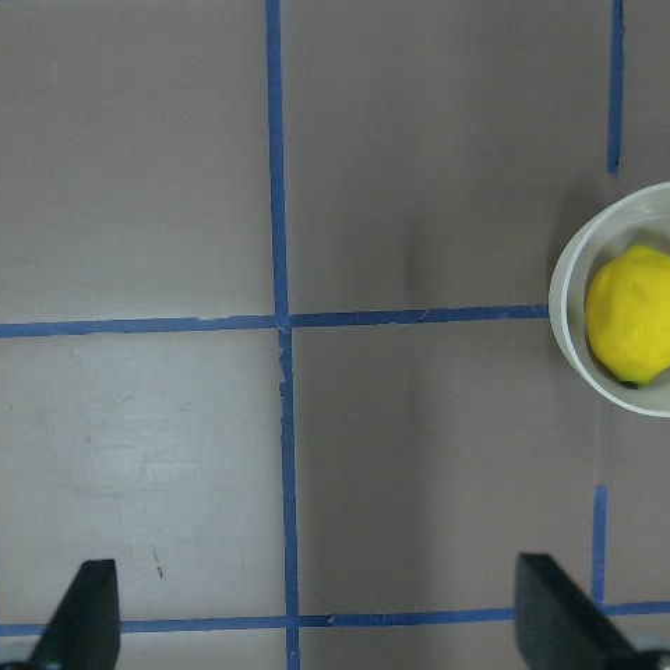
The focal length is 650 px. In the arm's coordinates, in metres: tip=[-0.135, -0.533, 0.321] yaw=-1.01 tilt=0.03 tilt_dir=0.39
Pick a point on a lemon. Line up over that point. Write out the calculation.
Lemon: at (641, 314)
Going straight down, the gripper lands at: (279, 379)
Gap right in the picture ≈ 0.236 m
Gap up in the picture ≈ 0.047 m
Picture right, in the arm's axes = (cos(yaw), sin(yaw)) = (cos(-1.01), sin(-1.01)) = (0.532, -0.847)
Picture up, in the arm's axes = (-sin(yaw), cos(yaw)) = (0.847, 0.532)
Move = gap right × picture right + gap up × picture up = 0.236 × (0.532, -0.847) + 0.047 × (0.847, 0.532) = (0.165, -0.175) m
Target = tip + move = (-0.135, -0.533) + (0.165, -0.175) = (0.030, -0.708) m
Distance to move = √(0.165² + (-0.175)²) = 0.241 m
Lined up before the move (within 0.02 m)? 0.241 ≥ 0.02, so no
